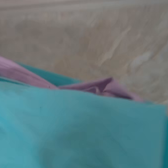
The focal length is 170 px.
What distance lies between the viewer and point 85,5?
1.079 feet

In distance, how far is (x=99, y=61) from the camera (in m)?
0.302

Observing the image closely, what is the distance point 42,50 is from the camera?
1.021 ft

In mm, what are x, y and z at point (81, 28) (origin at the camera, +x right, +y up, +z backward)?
(-8, 93, -322)

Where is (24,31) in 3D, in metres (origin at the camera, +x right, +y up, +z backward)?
(-0.118, 0.098, -0.324)

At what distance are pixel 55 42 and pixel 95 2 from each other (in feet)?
0.316

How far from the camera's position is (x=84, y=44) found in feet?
1.026

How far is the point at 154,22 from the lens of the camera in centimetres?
32.2

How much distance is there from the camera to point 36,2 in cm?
31.6

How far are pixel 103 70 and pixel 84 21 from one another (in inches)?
3.81

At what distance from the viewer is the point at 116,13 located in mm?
330

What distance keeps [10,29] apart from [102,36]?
0.180m

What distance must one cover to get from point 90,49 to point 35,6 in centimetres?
13.5

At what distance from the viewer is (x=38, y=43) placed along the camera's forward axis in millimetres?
316

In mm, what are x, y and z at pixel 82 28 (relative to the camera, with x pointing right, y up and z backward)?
(-6, 93, -322)

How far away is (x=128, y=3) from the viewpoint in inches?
13.08
